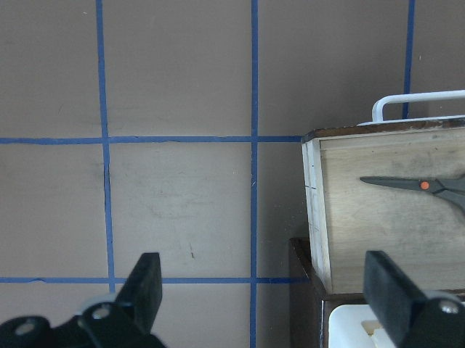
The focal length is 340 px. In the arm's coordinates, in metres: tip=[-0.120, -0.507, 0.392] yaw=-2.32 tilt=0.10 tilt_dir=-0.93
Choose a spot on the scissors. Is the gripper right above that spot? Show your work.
Scissors: pixel (449, 190)
Where the gripper would land: (246, 171)
Error right in the picture: about 0.253 m
Error up in the picture: about -0.015 m
Picture right, in the arm's axes = (cos(yaw), sin(yaw)) = (cos(-2.32), sin(-2.32)) = (-0.681, -0.732)
Picture up, in the arm's axes = (-sin(yaw), cos(yaw)) = (0.732, -0.681)
Move = error right * picture right + error up * picture up = 0.253 * (-0.681, -0.732) + (-0.015) * (0.732, -0.681) = (-0.183, -0.175) m
Target = tip + move = (-0.120, -0.507) + (-0.183, -0.175) = (-0.303, -0.682) m
Length of the move = sqrt((-0.183)^2 + (-0.175)^2) = 0.253 m
Lined up (within 0.02 m)? 0.253 >= 0.02, so no
